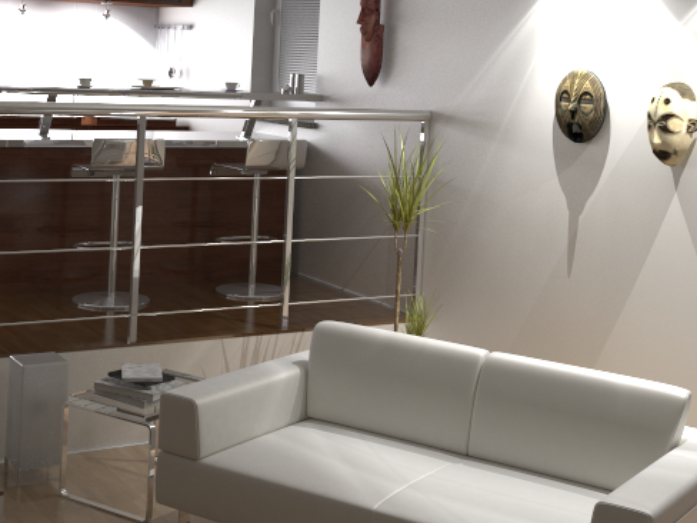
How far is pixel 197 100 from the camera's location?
8616 mm

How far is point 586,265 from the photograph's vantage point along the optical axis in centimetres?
532

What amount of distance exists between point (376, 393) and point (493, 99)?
5.81 feet

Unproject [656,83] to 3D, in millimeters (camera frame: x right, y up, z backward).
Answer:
(1222, 703, -4891)

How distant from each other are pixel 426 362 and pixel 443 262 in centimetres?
169

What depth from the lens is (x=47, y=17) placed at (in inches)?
344

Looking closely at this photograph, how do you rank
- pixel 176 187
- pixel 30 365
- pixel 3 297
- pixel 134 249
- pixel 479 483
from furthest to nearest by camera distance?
pixel 176 187
pixel 3 297
pixel 134 249
pixel 30 365
pixel 479 483

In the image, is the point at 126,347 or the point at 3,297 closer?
the point at 126,347

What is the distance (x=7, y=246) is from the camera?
21.5ft

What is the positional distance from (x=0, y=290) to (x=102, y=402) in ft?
6.34

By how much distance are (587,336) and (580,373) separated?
1084mm

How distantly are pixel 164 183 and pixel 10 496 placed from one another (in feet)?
7.71

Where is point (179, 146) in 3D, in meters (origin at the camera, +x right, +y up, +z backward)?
(-0.93, 0.64, -6.91)

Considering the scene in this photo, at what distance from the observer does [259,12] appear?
786cm

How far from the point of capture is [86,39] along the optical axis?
8.92 meters

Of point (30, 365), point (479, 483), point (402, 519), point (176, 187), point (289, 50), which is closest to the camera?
point (402, 519)

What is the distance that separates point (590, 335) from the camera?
5.32 m

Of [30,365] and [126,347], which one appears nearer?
[30,365]

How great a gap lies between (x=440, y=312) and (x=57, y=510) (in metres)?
2.17

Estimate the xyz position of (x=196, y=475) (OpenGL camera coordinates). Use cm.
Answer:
(-51, -70, -434)

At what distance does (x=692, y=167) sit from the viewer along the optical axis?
4765mm

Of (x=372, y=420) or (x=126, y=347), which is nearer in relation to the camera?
(x=372, y=420)

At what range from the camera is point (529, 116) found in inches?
220
